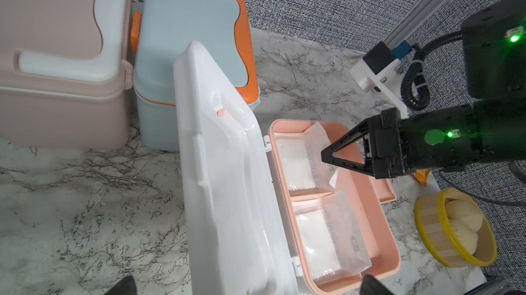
Say whether the lid @ [190, 12] is left of the gripper. Answer: yep
How much further along its pointing direction must the tool tip go to reach the level of the lid @ [190, 12]? Answer: 0.288 m
